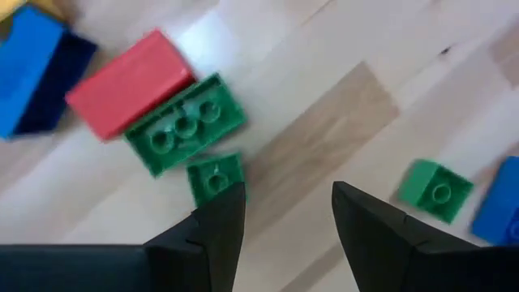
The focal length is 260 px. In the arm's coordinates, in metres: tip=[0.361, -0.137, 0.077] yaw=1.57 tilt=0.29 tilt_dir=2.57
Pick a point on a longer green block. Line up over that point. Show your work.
Longer green block: at (186, 123)
Spot straight below the gripper: (260, 166)
Gap right in the picture ≈ -0.045 m
Gap up in the picture ≈ 0.029 m
Picture right, in the arm's axes = (cos(yaw), sin(yaw)) = (cos(1.57), sin(1.57)) = (0.001, 1.000)
Picture up, in the arm's axes = (-sin(yaw), cos(yaw)) = (-1.000, 0.001)
Move = gap right × picture right + gap up × picture up = -0.045 × (0.001, 1.000) + 0.029 × (-1.000, 0.001) = (-0.029, -0.045) m
Goal = tip + move = (0.361, -0.137) + (-0.029, -0.045) = (0.332, -0.182) m
Length of the move = √((-0.029)² + (-0.045)²) = 0.054 m
Lined up to begin with (within 0.02 m)? 0.054 ≥ 0.02, so no
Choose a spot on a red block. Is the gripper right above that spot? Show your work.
Red block: at (130, 84)
Spot straight below the gripper: (260, 166)
Gap right in the picture ≈ -0.071 m
Gap up in the picture ≈ 0.049 m
Picture right, in the arm's axes = (cos(yaw), sin(yaw)) = (cos(1.57), sin(1.57)) = (0.001, 1.000)
Picture up, in the arm's axes = (-sin(yaw), cos(yaw)) = (-1.000, 0.001)
Move = gap right × picture right + gap up × picture up = -0.071 × (0.001, 1.000) + 0.049 × (-1.000, 0.001) = (-0.049, -0.071) m
Goal = tip + move = (0.361, -0.137) + (-0.049, -0.071) = (0.312, -0.208) m
Length of the move = √((-0.049)² + (-0.071)²) = 0.086 m
Lined up (within 0.02 m)? 0.086 ≥ 0.02, so no
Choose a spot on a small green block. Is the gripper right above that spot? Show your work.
Small green block: at (216, 177)
Spot straight below the gripper: (260, 166)
Gap right in the picture ≈ -0.029 m
Gap up in the picture ≈ -0.005 m
Picture right, in the arm's axes = (cos(yaw), sin(yaw)) = (cos(1.57), sin(1.57)) = (0.001, 1.000)
Picture up, in the arm's axes = (-sin(yaw), cos(yaw)) = (-1.000, 0.001)
Move = gap right × picture right + gap up × picture up = -0.029 × (0.001, 1.000) + (-0.005) × (-1.000, 0.001) = (0.005, -0.029) m
Goal = tip + move = (0.361, -0.137) + (0.005, -0.029) = (0.366, -0.166) m
Length of the move = √(0.005² + (-0.029)²) = 0.029 m
Lined up (within 0.02 m)? 0.029 ≥ 0.02, so no
